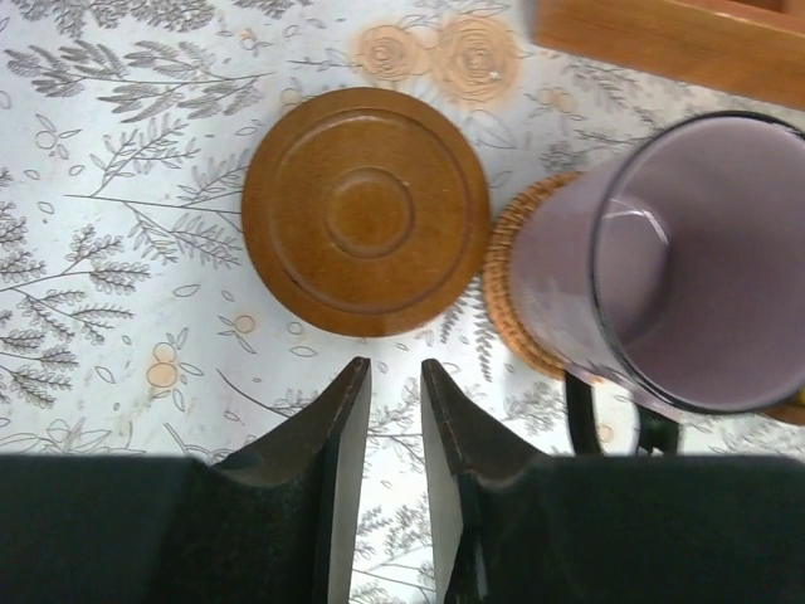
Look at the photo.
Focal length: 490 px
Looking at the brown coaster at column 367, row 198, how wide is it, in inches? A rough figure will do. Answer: I'd say 4 inches.
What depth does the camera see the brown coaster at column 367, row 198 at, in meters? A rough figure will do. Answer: Approximately 0.22 meters.
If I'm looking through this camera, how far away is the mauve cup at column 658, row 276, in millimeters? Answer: About 222 millimeters from the camera.
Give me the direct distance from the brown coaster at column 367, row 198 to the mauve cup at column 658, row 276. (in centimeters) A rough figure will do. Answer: Straight line: 14 centimeters.
